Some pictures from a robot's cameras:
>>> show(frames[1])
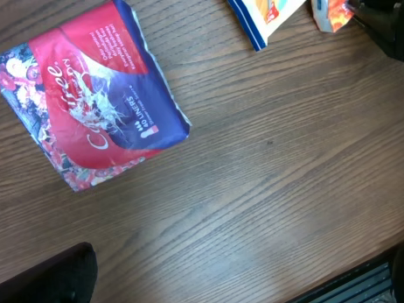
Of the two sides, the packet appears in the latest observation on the left.
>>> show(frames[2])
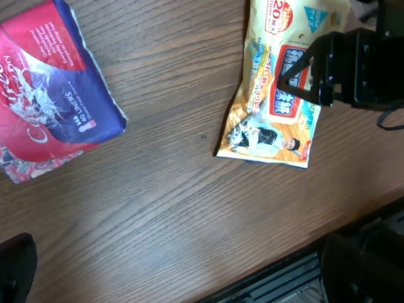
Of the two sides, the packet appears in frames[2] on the left.
